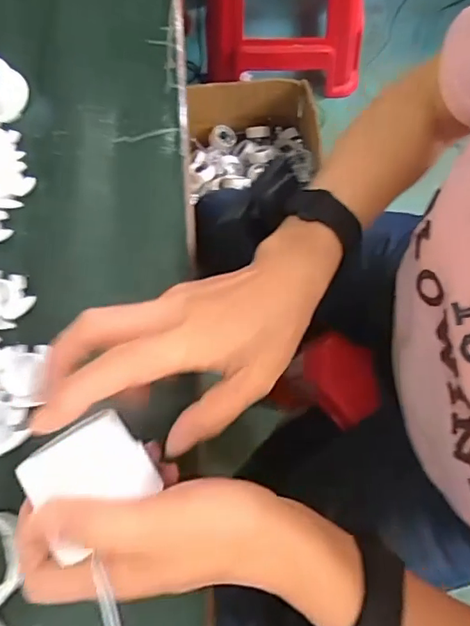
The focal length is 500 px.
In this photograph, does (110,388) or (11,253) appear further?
(11,253)

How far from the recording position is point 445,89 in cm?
31.5

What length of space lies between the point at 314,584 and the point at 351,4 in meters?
1.147

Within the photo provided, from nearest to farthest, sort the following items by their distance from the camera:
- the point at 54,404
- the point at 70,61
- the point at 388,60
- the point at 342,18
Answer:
the point at 54,404, the point at 70,61, the point at 342,18, the point at 388,60

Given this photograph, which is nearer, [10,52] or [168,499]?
[168,499]

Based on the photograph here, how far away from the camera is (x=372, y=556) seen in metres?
0.278

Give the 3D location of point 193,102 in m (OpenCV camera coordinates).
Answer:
(-0.087, -0.440, 1.000)

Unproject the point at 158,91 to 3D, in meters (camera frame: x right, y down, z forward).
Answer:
(-0.068, -0.198, 0.430)

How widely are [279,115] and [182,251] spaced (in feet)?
2.446

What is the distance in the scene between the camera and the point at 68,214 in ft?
1.360

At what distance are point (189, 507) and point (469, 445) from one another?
0.147 metres

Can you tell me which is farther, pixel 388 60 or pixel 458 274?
pixel 388 60

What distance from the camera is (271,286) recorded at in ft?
0.950

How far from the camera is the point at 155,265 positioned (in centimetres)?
43.5

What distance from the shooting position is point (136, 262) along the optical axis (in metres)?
0.432

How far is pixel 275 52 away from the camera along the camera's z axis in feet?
3.535

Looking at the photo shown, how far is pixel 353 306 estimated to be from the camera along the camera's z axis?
1.825 ft

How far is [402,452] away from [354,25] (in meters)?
1.002

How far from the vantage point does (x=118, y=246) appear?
427 mm

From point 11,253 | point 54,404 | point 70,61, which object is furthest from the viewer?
point 70,61

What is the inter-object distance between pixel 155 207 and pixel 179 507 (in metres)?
0.258

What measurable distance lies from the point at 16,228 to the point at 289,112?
789 mm

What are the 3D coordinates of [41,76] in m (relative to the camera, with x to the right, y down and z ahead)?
(-0.194, -0.240, 0.497)
